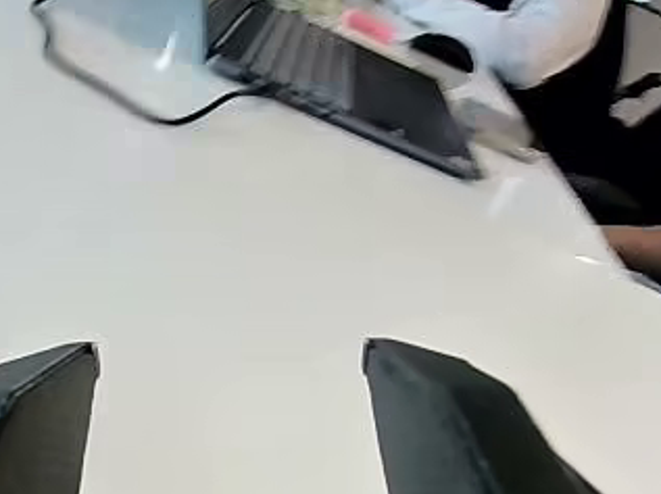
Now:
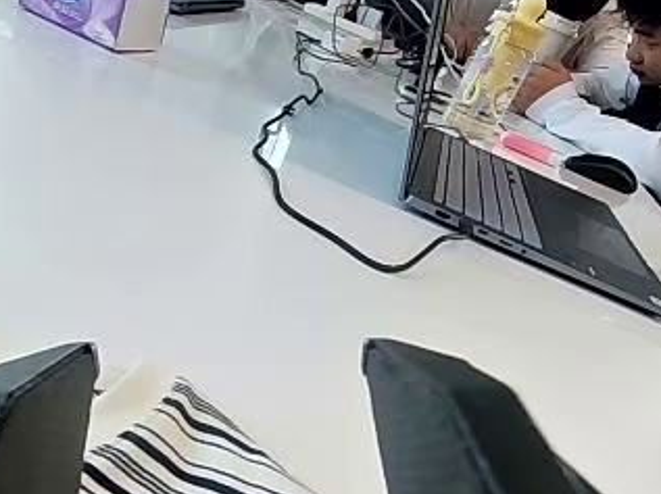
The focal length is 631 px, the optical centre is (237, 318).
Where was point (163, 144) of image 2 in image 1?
out of view
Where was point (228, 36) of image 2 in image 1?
out of view
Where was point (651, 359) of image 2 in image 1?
[438, 209]
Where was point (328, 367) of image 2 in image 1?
[54, 211]
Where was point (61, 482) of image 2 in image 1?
on the gripper
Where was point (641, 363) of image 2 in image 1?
[425, 213]
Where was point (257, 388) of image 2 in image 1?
out of view
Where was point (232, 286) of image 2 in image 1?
out of view
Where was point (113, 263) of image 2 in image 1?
out of view
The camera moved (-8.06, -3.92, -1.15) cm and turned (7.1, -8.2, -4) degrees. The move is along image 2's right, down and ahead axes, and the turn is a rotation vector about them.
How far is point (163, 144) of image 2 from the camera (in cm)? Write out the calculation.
Match in image 1: out of view, so can't triangulate
Depth ≈ 46.4 cm
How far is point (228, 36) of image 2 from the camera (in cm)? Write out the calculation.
Match in image 1: out of view, so can't triangulate
Depth ≈ 89.8 cm
